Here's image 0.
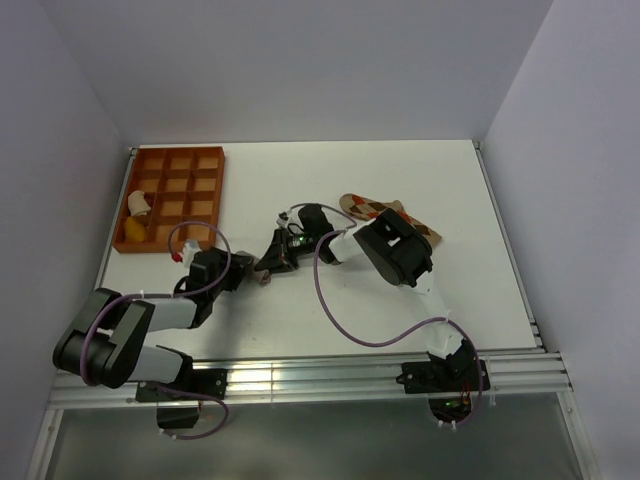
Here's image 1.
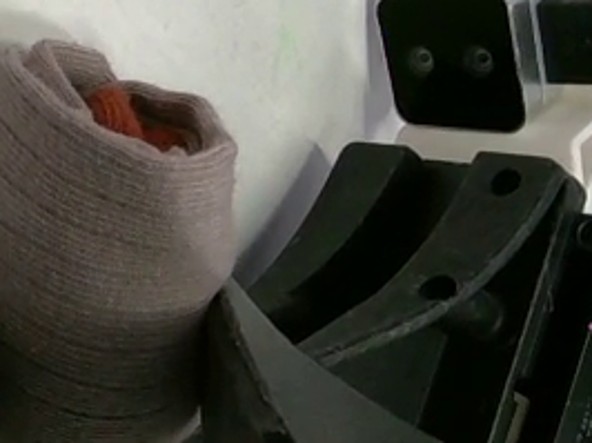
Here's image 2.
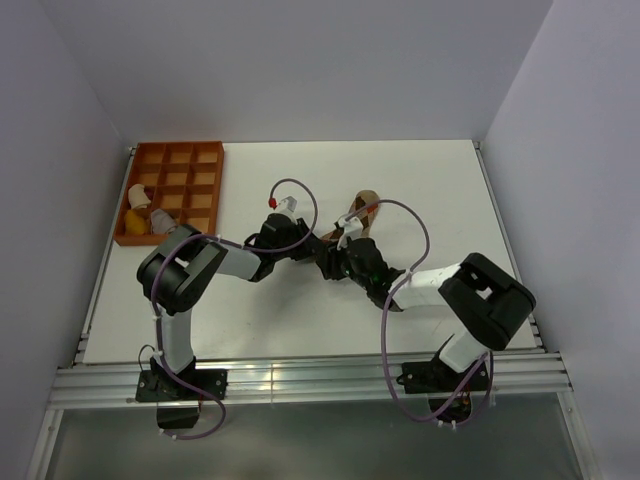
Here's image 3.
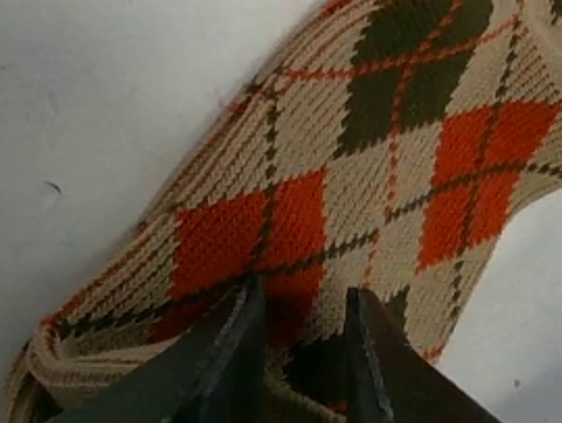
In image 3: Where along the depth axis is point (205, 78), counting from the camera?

That's 0.149 m.

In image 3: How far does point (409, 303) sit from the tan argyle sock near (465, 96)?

I get 0.049 m.

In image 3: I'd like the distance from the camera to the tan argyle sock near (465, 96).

Somewhere near 0.185 m.

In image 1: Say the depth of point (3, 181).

The camera is 0.118 m from point (3, 181).

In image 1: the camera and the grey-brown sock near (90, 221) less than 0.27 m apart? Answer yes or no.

Yes

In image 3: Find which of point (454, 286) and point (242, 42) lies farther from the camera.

Point (454, 286) is farther.

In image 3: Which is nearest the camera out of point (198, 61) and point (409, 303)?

The nearer one is point (198, 61).

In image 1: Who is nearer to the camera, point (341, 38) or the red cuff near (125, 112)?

The red cuff near (125, 112), it seems.

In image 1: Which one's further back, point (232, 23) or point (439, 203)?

Point (439, 203) is further.

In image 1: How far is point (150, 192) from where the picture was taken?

Roughly 0.117 m from the viewpoint.

